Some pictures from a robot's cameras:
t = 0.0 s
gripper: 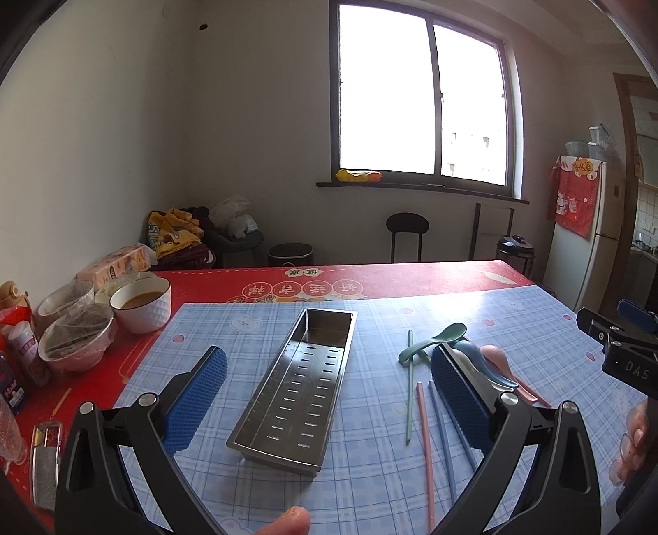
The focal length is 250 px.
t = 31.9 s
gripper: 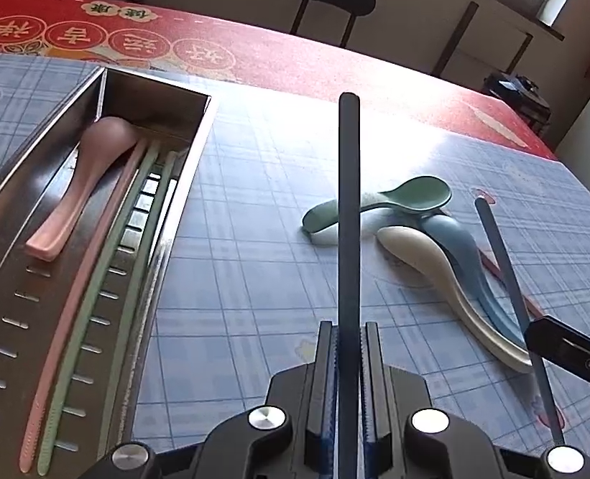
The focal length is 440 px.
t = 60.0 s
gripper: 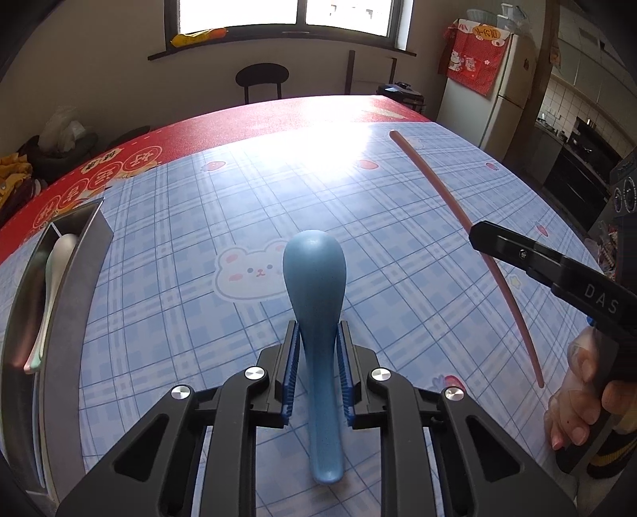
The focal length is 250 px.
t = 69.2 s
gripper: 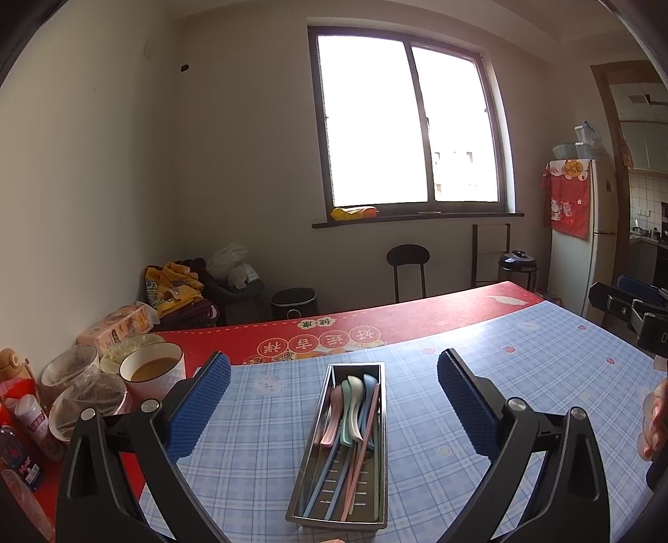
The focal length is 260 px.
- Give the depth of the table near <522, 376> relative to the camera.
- 0.34 meters
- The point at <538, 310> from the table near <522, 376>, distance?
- 0.33 meters
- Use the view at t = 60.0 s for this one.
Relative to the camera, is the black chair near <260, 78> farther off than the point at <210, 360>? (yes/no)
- Yes
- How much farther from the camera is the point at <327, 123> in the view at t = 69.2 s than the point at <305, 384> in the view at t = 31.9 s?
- 1.25 meters
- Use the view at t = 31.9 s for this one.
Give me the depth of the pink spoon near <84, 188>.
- 0.24 meters
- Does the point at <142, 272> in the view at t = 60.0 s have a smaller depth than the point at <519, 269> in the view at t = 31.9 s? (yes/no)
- Yes
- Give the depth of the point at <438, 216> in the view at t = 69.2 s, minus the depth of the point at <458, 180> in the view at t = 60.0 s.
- 1.16 meters
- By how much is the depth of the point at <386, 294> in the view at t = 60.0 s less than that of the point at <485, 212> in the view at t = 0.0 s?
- 1.27 meters
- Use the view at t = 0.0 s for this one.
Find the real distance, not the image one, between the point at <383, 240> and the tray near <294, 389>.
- 1.25 meters
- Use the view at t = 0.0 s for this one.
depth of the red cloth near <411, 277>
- 0.65 meters
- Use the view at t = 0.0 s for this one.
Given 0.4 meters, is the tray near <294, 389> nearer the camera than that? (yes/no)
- Yes
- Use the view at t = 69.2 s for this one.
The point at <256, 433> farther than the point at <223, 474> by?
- 0.08 meters
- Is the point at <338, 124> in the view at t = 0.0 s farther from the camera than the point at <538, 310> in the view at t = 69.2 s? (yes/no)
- Yes
